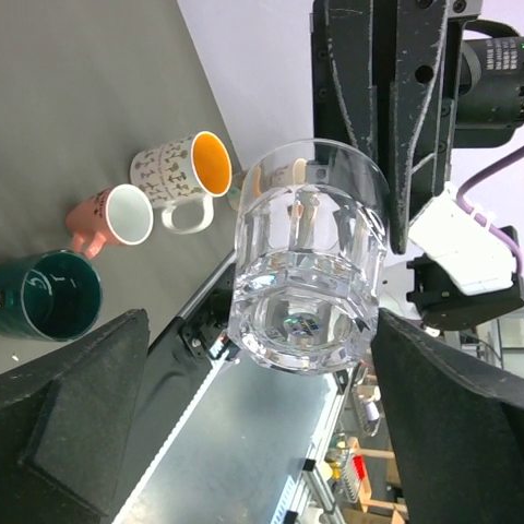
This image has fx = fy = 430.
On the horizontal axis of the image, the green mug @ x=42, y=297 is positioned relative to the gripper on the left.
To sit at the horizontal centre of the frame, the pink mug @ x=116, y=217 should move right.
